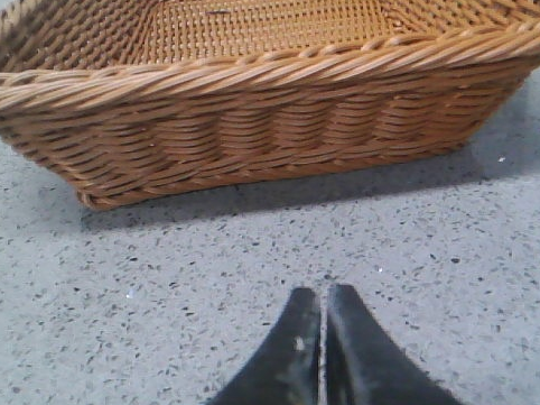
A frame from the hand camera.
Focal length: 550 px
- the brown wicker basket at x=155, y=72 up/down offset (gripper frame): Up 5 centimeters.
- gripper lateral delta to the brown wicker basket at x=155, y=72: Left 5 centimeters.
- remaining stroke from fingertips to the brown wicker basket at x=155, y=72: 8 centimeters.
